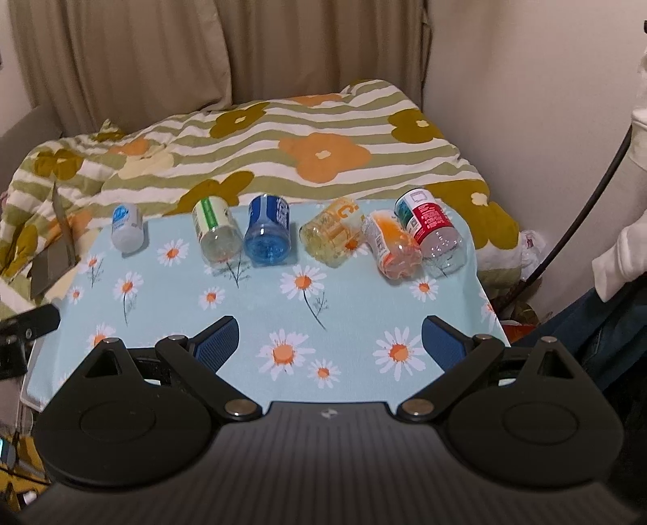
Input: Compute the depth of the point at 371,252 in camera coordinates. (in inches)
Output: 17.2 in
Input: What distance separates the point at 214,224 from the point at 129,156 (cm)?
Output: 94.0 cm
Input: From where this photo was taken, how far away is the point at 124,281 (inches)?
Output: 16.3 in
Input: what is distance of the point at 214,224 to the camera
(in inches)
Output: 15.6 in
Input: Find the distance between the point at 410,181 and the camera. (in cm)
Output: 74.5 cm
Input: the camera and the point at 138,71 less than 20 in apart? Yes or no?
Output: no
